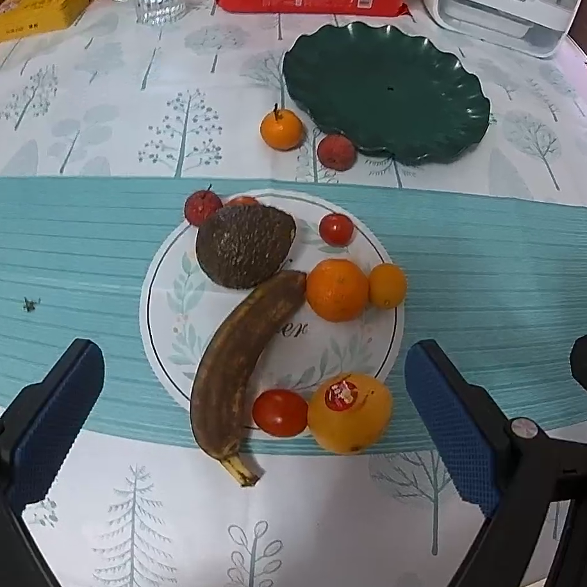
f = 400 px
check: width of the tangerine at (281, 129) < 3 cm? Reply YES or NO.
NO

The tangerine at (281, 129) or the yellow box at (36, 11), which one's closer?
The tangerine is in front.

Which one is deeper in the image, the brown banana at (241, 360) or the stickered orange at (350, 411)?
The brown banana is deeper.

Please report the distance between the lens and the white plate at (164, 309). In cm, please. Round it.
About 30 cm from the camera.

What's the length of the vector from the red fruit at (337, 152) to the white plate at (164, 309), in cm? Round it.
About 20 cm, straight-line.

